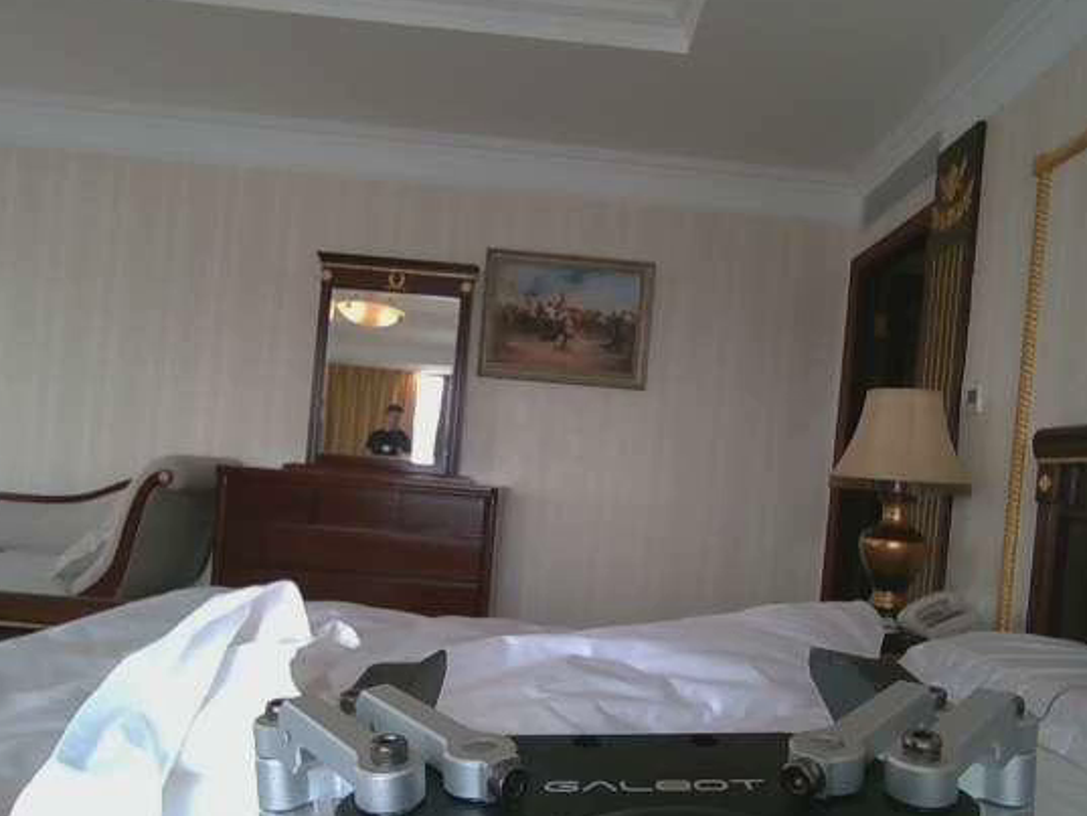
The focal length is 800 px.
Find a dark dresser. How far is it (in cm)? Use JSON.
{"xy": [361, 537], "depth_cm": 325.3}
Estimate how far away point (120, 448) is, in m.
3.656
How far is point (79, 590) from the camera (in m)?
2.954
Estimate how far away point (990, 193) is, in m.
2.550
